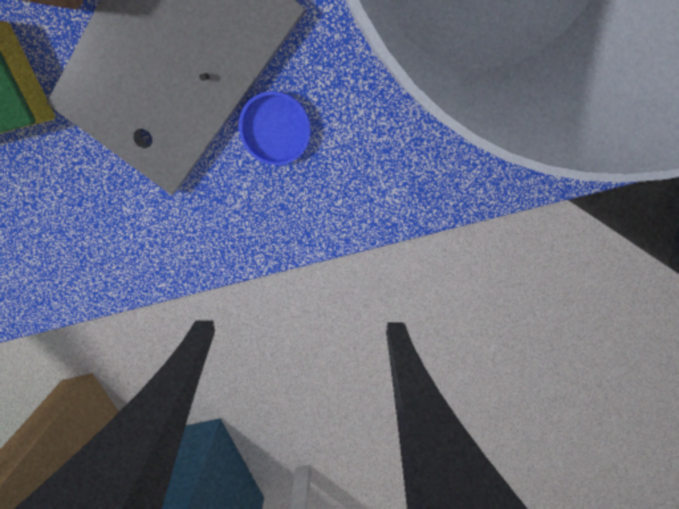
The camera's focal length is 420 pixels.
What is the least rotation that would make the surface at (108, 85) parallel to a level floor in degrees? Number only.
0
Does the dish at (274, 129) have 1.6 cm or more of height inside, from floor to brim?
no
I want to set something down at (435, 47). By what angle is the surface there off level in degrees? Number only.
0
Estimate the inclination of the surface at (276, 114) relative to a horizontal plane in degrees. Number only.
0
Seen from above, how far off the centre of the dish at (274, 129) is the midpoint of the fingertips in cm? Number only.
4.9
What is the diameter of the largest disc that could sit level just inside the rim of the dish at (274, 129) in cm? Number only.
5.0
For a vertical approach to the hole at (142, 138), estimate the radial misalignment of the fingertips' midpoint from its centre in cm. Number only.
14.6
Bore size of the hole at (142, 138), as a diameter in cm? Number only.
1.5
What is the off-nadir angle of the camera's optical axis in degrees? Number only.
25
